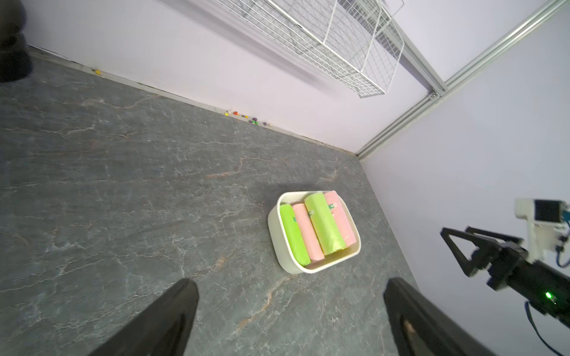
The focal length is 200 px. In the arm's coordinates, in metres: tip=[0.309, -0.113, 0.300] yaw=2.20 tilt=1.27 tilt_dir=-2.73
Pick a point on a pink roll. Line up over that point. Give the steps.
Pink roll: at (333, 200)
Where the gripper would land: (167, 339)
Gap right in the picture ≈ 0.270 m
Gap up in the picture ≈ 0.264 m
Picture right, in the arm's axes = (cos(yaw), sin(yaw)) = (cos(2.20), sin(2.20)) = (-0.589, 0.808)
Picture up, in the arm's axes = (-sin(yaw), cos(yaw)) = (-0.808, -0.589)
Move = gap right · picture right + gap up · picture up = 0.270 · (-0.589, 0.808) + 0.264 · (-0.808, -0.589) = (-0.372, 0.063) m
Goal = tip + move = (0.309, -0.113) + (-0.372, 0.063) = (-0.063, -0.050) m
Distance to move = √((-0.372)² + 0.063²) = 0.377 m
Lined up already (within 0.02 m)? 0.377 ≥ 0.02, so no
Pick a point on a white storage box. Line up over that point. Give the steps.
White storage box: at (291, 197)
Where the gripper would land: (167, 339)
Gap right in the picture ≈ 0.163 m
Gap up in the picture ≈ 0.248 m
Picture right, in the arm's axes = (cos(yaw), sin(yaw)) = (cos(2.20), sin(2.20)) = (-0.589, 0.808)
Picture up, in the arm's axes = (-sin(yaw), cos(yaw)) = (-0.808, -0.589)
Move = gap right · picture right + gap up · picture up = 0.163 · (-0.589, 0.808) + 0.248 · (-0.808, -0.589) = (-0.296, -0.014) m
Goal = tip + move = (0.309, -0.113) + (-0.296, -0.014) = (0.013, -0.127) m
Distance to move = √((-0.296)² + (-0.014)²) = 0.296 m
Lined up already (within 0.02 m)? 0.296 ≥ 0.02, so no
